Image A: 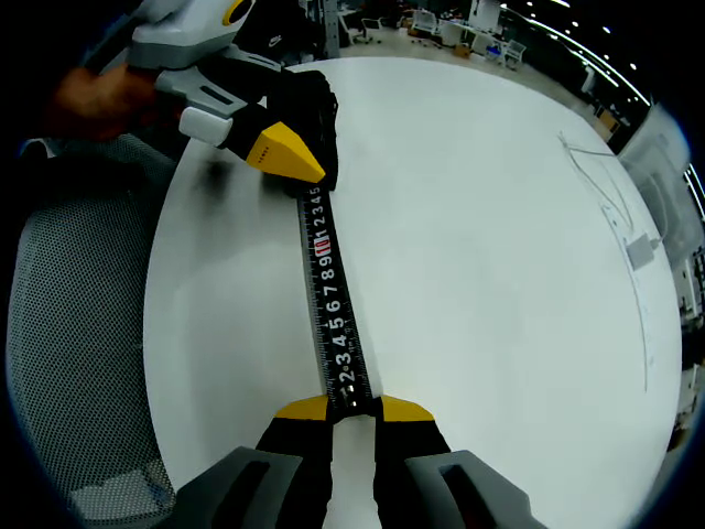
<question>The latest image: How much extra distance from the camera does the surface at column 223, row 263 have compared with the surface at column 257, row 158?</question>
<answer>Roughly 0.035 metres.</answer>
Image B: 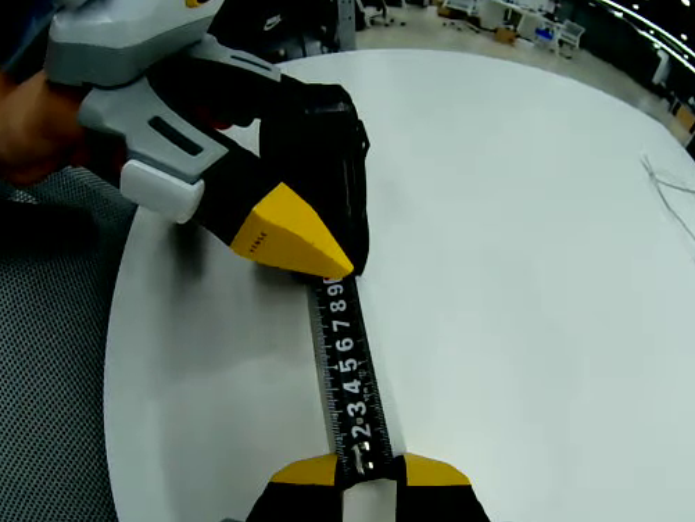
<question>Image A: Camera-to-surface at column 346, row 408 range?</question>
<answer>Roughly 0.104 metres.</answer>
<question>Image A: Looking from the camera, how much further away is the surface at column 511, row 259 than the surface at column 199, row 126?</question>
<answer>Roughly 0.062 metres.</answer>
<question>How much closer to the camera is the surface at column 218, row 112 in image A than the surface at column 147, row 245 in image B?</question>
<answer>0.107 metres.</answer>
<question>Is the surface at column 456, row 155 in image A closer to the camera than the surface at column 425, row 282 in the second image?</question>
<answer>No.</answer>
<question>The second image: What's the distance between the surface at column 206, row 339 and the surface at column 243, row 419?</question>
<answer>Roughly 0.052 metres.</answer>
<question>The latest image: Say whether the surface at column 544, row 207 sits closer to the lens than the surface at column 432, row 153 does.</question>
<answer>Yes.</answer>
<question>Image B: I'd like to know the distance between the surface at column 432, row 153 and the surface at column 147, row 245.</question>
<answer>Roughly 0.235 metres.</answer>
